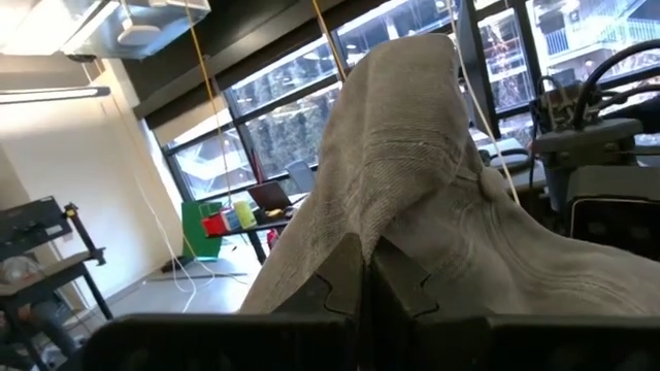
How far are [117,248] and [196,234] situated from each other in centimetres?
94.8

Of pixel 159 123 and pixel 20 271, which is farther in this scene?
pixel 159 123

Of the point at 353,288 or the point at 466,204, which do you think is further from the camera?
the point at 466,204

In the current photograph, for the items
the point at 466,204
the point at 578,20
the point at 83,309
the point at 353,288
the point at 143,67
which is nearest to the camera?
the point at 353,288

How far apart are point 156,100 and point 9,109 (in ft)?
4.588

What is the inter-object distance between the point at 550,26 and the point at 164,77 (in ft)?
13.218

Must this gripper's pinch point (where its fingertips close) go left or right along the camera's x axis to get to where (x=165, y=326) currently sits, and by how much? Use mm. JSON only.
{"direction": "left", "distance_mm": 27}

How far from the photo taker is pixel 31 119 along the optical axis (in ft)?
11.952

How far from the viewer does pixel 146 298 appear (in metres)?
4.115

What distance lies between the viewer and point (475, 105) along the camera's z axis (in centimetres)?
87.2

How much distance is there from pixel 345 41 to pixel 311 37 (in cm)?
34.0

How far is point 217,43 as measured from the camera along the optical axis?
11.586ft

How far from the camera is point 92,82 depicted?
4.111 metres

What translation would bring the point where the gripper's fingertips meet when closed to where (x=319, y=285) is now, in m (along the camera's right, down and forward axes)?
(-0.013, 0.001, -0.041)

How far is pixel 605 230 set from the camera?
0.208 meters

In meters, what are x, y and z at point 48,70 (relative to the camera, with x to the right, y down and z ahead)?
(-3.244, -1.357, 3.774)

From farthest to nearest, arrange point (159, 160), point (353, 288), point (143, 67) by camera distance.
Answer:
point (159, 160) > point (143, 67) > point (353, 288)

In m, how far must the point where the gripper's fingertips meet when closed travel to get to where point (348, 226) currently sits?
0.009

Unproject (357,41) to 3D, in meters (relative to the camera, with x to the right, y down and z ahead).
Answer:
(0.235, -1.422, 3.207)

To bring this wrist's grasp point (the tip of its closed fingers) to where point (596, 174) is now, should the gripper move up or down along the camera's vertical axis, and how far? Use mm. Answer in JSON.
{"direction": "up", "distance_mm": 28}

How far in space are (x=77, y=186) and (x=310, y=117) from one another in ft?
9.495

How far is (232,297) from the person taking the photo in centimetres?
332.5

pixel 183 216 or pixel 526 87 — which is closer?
pixel 526 87

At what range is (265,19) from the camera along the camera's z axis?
3242mm

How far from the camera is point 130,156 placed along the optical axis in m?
4.477

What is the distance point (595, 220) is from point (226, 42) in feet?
12.615

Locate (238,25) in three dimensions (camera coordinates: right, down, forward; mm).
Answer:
(-957, -1668, 3372)
